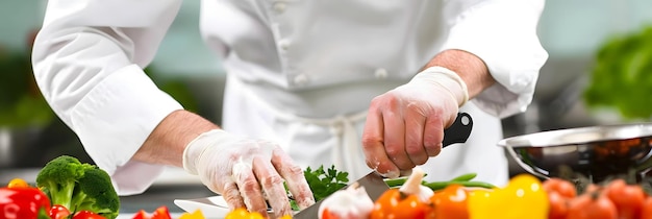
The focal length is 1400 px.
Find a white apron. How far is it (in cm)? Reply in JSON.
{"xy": [349, 139], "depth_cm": 200.9}
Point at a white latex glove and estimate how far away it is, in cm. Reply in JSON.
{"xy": [411, 121], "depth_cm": 159.6}
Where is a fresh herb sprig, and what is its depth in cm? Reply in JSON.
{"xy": [322, 183], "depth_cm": 162.0}
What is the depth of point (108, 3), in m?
1.863
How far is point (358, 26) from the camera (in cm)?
198.0
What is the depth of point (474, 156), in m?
2.065
